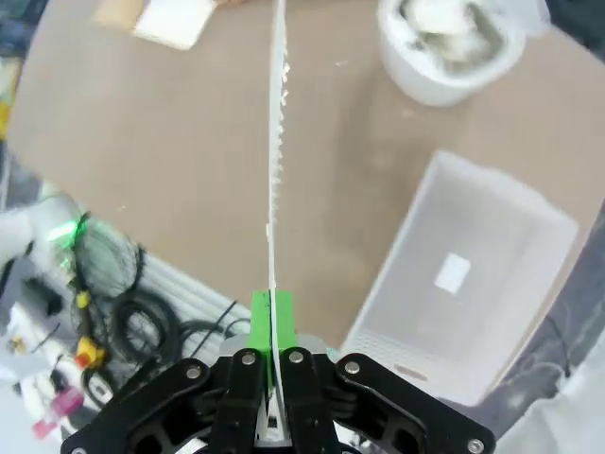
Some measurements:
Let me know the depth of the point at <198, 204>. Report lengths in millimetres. 512mm
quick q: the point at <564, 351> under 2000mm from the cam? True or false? true
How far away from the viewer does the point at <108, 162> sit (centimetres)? 53.9cm
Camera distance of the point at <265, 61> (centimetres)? 44.5cm
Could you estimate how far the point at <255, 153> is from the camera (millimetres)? 476mm
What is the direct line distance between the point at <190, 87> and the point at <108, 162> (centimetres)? 20.9cm
